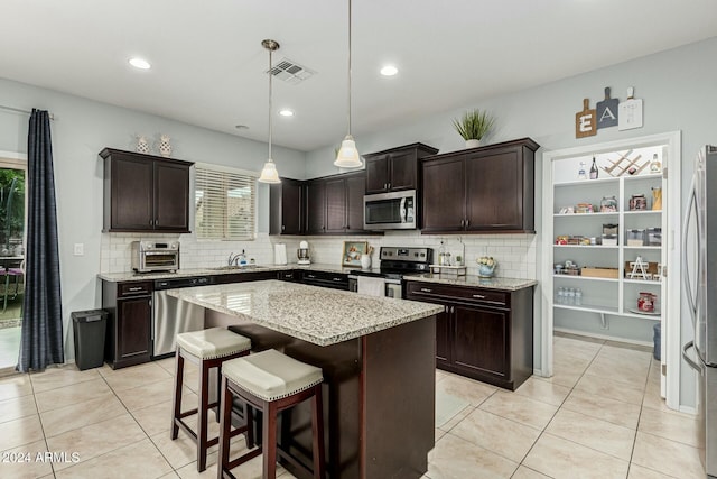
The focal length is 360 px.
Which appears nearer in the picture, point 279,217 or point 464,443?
point 464,443

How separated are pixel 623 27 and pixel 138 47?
367cm

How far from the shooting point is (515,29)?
2.66m

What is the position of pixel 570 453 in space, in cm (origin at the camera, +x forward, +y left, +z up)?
(227, -132, -133)

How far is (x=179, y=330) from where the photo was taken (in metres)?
4.11

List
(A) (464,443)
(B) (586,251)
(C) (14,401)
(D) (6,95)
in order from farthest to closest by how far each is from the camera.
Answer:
(B) (586,251) > (D) (6,95) > (C) (14,401) > (A) (464,443)

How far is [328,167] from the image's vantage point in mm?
5910

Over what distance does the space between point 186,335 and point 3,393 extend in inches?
83.7

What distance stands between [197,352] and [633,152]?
5.33 metres

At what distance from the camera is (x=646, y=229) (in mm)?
4477

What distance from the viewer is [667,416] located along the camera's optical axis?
274cm

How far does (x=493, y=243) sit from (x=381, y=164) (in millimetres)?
1652

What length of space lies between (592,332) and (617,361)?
104 cm

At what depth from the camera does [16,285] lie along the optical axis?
12.2ft

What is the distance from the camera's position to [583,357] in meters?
4.13

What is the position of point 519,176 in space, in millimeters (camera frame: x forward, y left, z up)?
(3432, -1514, 591)

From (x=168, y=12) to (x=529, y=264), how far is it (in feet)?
12.2

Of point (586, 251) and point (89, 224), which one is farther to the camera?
point (586, 251)

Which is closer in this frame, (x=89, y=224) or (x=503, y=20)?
(x=503, y=20)

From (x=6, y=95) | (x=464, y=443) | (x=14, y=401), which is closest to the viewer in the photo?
(x=464, y=443)

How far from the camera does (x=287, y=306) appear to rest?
82.2 inches

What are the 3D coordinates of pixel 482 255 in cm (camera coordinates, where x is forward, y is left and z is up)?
(404, -137, -17)

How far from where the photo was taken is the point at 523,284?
3.36 meters
